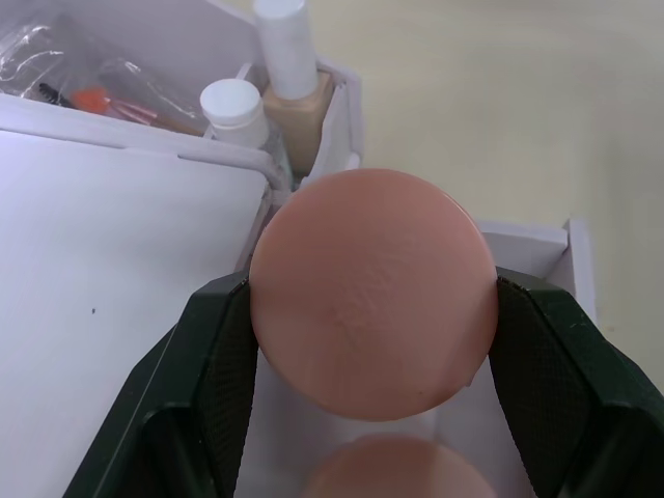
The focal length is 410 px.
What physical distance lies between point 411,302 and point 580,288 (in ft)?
0.223

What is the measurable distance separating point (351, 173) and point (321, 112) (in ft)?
0.479

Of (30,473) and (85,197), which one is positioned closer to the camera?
(30,473)

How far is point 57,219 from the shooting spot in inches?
4.78

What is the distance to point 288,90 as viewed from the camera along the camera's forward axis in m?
0.200

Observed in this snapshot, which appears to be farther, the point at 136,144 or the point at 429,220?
the point at 136,144

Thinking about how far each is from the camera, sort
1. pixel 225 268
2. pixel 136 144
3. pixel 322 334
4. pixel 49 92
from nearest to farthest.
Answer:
pixel 322 334
pixel 225 268
pixel 136 144
pixel 49 92

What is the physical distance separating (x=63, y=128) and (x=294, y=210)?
10.6 cm

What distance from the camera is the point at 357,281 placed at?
0.261 feet

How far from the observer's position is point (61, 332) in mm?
102

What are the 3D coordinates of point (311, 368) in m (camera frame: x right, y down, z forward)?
(-0.003, 0.023, 0.077)

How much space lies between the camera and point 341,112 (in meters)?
0.224

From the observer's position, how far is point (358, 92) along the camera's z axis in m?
0.230

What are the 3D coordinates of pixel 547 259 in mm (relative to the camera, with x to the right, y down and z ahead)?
(69, 4, 129)

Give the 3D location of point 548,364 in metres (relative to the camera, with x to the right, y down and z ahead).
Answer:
(0.034, 0.019, 0.064)

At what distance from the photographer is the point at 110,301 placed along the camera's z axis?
4.16 inches

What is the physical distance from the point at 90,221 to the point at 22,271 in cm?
2.2

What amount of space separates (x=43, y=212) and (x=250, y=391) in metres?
0.091

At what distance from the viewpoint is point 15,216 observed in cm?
12.3

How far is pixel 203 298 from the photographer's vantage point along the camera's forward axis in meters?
0.074

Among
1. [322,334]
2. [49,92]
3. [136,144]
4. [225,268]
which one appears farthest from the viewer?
[49,92]

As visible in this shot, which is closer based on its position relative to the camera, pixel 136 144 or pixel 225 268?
pixel 225 268
